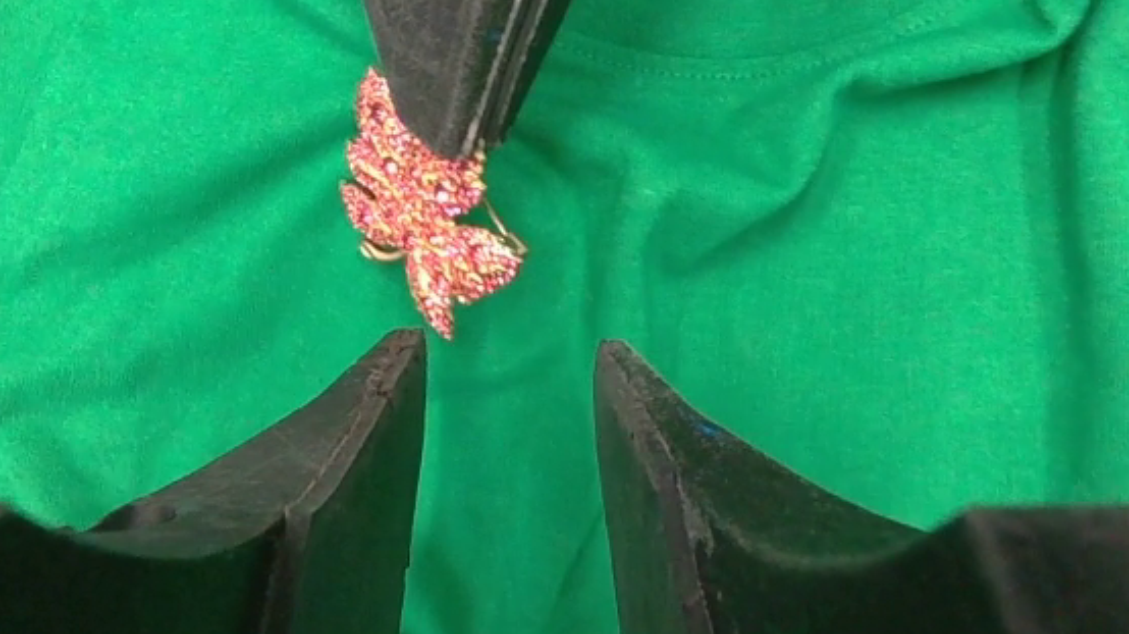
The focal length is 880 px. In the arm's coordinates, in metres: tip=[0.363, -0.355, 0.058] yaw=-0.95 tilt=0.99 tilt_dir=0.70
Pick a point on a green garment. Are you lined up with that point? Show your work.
Green garment: pixel (946, 160)
Where the gripper would land if lowered vertically: (527, 352)
Offset right in the picture ~ 0.085 m
Offset up in the picture ~ 0.038 m
Picture right, in the arm's axes = (cos(yaw), sin(yaw)) = (cos(-0.95), sin(-0.95)) = (0.582, -0.813)
Picture up, in the arm's axes = (-sin(yaw), cos(yaw)) = (0.813, 0.582)
Move = offset right * picture right + offset up * picture up = 0.085 * (0.582, -0.813) + 0.038 * (0.813, 0.582) = (0.080, -0.047) m
Goal = tip + move = (0.363, -0.355) + (0.080, -0.047) = (0.443, -0.402) m
Length of the move = sqrt(0.080**2 + (-0.047)**2) = 0.093 m
Lined up (within 0.02 m)? 0.093 >= 0.02, so no
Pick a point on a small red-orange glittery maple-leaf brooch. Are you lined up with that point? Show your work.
Small red-orange glittery maple-leaf brooch: pixel (412, 190)
Where the gripper would land if lowered vertically: (527, 352)
Offset right in the picture ~ -0.014 m
Offset up in the picture ~ 0.026 m
Picture right, in the arm's axes = (cos(yaw), sin(yaw)) = (cos(-0.95), sin(-0.95)) = (0.582, -0.813)
Picture up, in the arm's axes = (-sin(yaw), cos(yaw)) = (0.813, 0.582)
Move = offset right * picture right + offset up * picture up = -0.014 * (0.582, -0.813) + 0.026 * (0.813, 0.582) = (0.013, 0.027) m
Goal = tip + move = (0.363, -0.355) + (0.013, 0.027) = (0.376, -0.328) m
Length of the move = sqrt(0.013**2 + 0.027**2) = 0.030 m
Lined up (within 0.02 m)? 0.030 >= 0.02, so no
